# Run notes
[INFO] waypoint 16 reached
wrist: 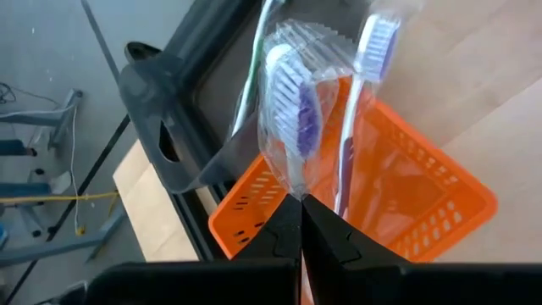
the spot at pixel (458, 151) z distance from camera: 176 mm.
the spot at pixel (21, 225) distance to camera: 2563 mm.
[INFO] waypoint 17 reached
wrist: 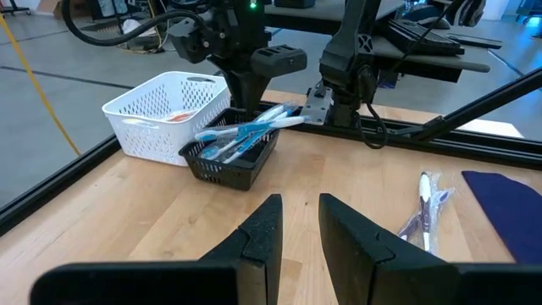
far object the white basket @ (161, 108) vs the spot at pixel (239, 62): The white basket @ (161, 108).
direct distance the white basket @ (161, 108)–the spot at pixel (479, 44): 913 mm.
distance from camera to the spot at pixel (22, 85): 2843 mm.
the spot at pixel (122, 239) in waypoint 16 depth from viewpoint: 1832 mm.
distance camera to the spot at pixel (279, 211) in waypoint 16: 88 mm.
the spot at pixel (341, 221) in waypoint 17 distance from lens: 80 mm.
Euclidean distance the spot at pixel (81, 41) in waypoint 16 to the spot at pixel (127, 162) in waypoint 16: 2565 mm.
